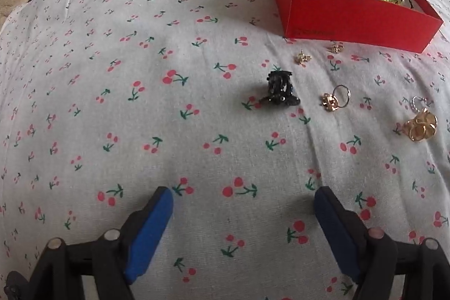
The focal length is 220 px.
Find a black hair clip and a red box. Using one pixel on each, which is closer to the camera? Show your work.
Black hair clip: at (280, 88), depth ≈ 13.2 cm
Red box: at (313, 13), depth ≈ 15.7 cm
Comparison: 13.2 < 15.7
Answer: black hair clip
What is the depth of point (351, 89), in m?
0.152
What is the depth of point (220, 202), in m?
0.113
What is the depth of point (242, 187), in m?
0.117
